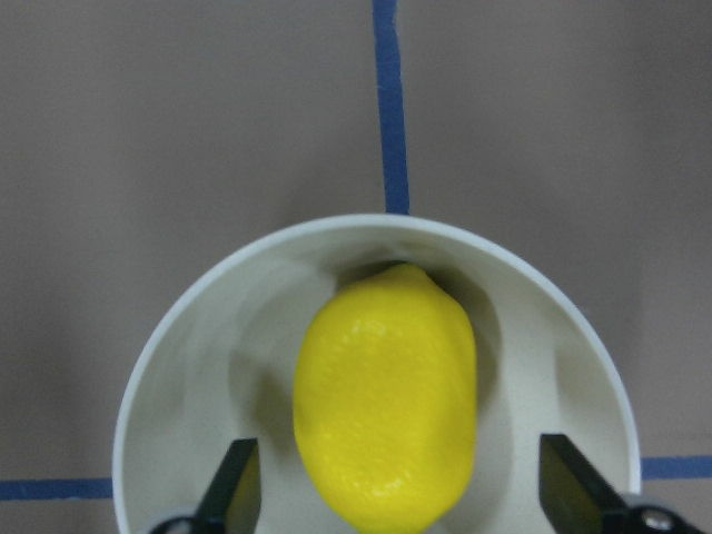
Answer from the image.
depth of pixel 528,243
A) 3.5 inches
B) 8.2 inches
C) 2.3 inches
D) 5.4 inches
B)
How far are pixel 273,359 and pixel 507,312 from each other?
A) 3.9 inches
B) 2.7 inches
A)
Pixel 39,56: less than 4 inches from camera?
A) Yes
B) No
B)
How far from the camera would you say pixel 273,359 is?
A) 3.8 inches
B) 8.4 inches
B)
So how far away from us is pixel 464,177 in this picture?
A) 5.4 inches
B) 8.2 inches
B)
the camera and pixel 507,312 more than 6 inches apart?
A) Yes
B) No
A)
